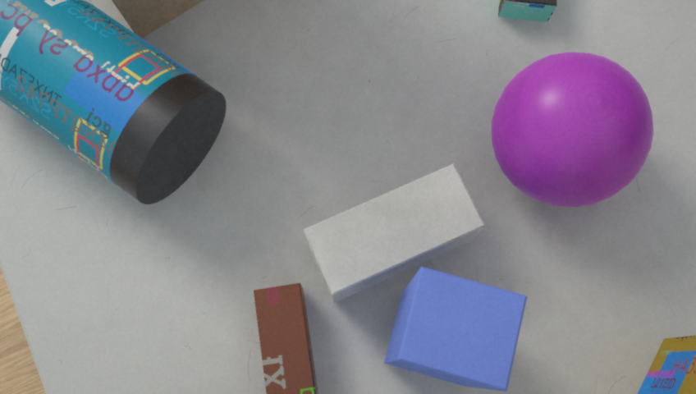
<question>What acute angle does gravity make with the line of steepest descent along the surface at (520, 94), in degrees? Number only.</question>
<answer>37</answer>
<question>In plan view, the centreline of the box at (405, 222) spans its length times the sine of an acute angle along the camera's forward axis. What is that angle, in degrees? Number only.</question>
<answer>24</answer>
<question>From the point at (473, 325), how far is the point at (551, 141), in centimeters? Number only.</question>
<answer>9</answer>
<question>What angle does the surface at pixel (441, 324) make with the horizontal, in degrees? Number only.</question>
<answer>0</answer>
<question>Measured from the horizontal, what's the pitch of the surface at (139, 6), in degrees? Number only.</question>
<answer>90</answer>
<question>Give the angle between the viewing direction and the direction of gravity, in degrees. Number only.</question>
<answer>14</answer>
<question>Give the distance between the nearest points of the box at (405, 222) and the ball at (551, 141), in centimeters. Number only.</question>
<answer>2</answer>
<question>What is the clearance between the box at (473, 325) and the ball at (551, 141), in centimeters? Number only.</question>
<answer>5</answer>
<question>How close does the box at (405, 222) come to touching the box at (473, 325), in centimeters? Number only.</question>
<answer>1</answer>
